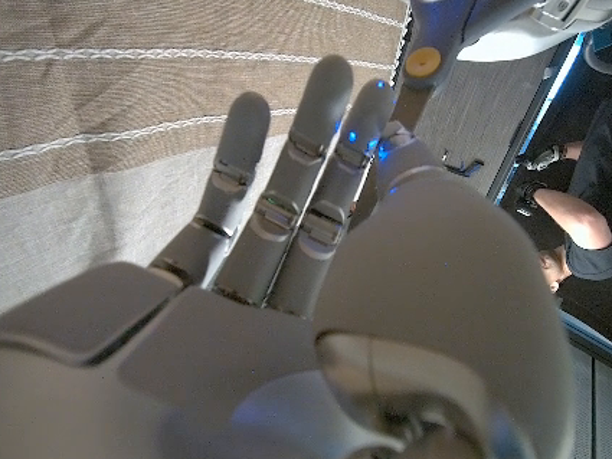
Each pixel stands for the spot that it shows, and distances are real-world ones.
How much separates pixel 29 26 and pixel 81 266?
0.339 metres

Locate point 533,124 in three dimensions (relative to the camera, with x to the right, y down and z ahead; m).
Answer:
(1.215, -0.517, 1.620)

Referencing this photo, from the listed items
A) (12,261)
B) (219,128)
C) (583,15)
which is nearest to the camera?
(583,15)

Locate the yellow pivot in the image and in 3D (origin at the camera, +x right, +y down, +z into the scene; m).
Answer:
(418, 61), at (0.063, -0.086, 0.174)

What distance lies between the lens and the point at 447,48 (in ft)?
0.565

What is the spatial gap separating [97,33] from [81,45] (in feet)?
0.083

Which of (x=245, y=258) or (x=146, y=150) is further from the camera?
(x=146, y=150)

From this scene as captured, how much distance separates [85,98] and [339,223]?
0.517 metres

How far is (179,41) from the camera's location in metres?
0.537

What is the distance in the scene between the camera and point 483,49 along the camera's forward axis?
0.236 m

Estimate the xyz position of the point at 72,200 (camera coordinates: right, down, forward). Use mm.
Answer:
(-363, -41, 534)

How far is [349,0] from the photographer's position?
75.9cm

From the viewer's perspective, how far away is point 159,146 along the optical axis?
0.587 metres

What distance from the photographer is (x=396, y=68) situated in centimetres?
103.0

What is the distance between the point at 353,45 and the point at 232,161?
2.797 feet

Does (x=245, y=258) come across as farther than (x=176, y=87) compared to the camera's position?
No

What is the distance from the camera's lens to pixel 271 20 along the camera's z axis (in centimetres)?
64.1

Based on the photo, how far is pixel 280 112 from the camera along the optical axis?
75.9 centimetres
